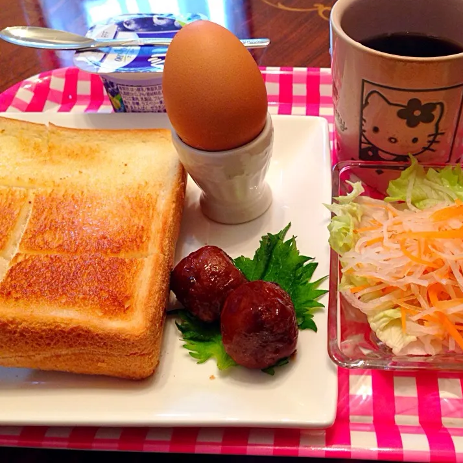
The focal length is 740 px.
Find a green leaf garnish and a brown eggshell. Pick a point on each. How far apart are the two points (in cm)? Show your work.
Green leaf garnish: pixel (266, 269), depth ≈ 33.6 cm
Brown eggshell: pixel (213, 88), depth ≈ 31.2 cm
Difference in the image plane ≈ 8.0 cm
Depth difference = 33.6 - 31.2 = 2.4 cm
Distance = √(difference in the image plane² + depth difference²) = √(8.0² + 2.4²) = 8.4 cm
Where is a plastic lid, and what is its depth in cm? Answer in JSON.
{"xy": [131, 52], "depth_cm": 40.7}
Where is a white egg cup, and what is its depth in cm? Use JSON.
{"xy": [231, 178], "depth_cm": 33.7}
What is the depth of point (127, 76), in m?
0.395
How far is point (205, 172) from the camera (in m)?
0.335
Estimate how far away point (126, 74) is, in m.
0.394
